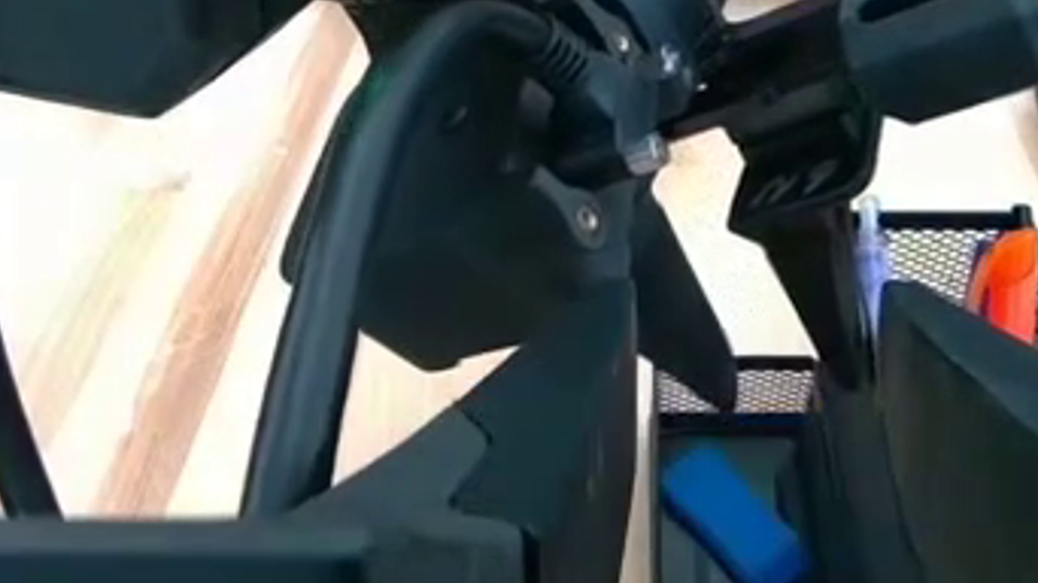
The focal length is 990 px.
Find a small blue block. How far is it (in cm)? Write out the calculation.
Position in the image: (736, 526)
Edge pixels: (704, 549), (757, 499)
Size in pixels = √((757 − 704)² + (549 − 499)²) = 73 px
Actual size ≈ 2.2 cm
Distance from the camera = focal length × actual size / size in pixels = 990 × 2.2 / 73 = 29.8 cm
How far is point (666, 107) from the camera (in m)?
0.190
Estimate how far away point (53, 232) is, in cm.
39.4
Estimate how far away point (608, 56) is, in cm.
16.4
